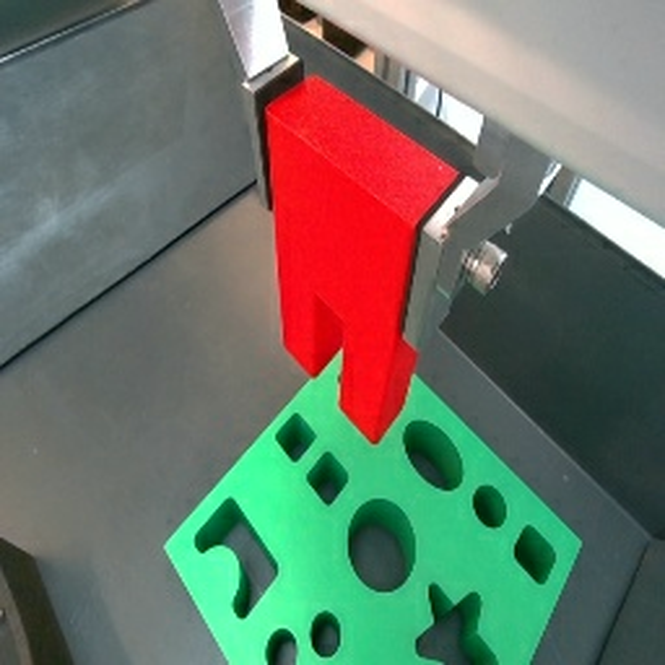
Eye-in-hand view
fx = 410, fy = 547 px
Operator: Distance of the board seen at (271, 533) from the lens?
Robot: 309 mm from the camera.
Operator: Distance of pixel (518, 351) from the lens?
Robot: 394 mm from the camera.
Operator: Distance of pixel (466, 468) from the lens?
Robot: 333 mm from the camera.
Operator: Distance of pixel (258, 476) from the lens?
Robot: 330 mm from the camera.
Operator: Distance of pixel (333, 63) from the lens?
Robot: 436 mm from the camera.
